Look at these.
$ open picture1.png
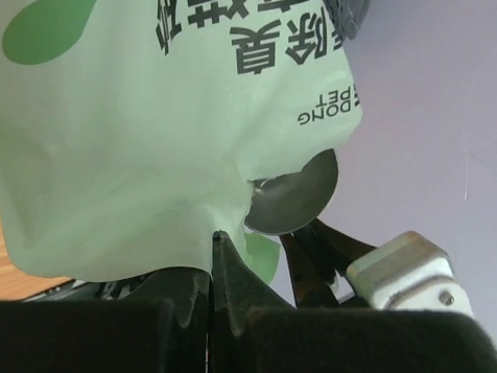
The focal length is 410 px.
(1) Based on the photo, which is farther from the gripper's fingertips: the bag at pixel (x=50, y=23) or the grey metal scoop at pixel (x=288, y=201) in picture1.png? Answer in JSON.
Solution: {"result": "grey metal scoop"}
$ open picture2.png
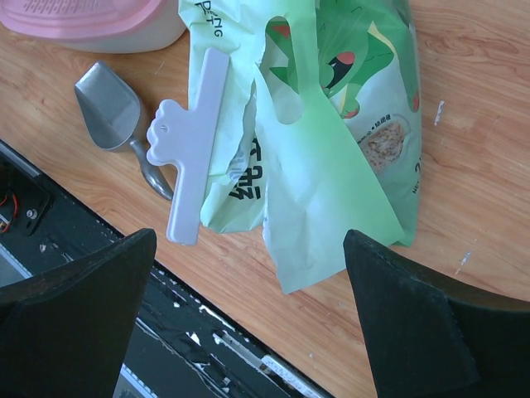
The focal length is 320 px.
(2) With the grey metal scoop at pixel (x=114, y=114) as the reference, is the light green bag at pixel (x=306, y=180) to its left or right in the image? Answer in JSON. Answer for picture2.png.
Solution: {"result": "right"}
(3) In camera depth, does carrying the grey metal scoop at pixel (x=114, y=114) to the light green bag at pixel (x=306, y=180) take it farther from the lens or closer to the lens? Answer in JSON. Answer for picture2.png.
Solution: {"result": "closer"}
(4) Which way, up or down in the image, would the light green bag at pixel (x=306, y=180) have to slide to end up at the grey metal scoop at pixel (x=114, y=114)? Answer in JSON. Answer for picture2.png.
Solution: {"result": "up"}
